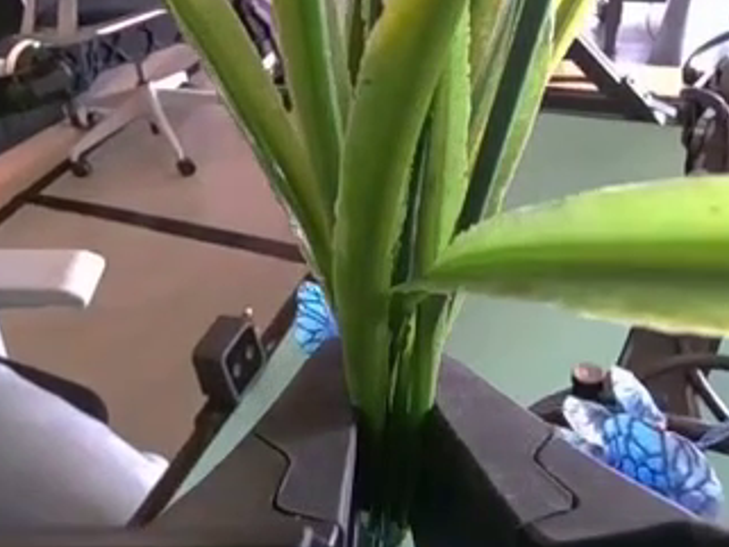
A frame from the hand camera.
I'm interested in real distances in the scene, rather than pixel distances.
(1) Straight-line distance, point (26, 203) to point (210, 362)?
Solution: 94.1 inches
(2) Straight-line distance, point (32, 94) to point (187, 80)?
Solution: 104.0 inches
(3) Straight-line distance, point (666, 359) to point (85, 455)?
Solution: 24.7 inches
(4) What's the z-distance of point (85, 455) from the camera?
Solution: 30.9 inches
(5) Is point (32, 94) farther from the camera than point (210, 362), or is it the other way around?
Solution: Point (32, 94)
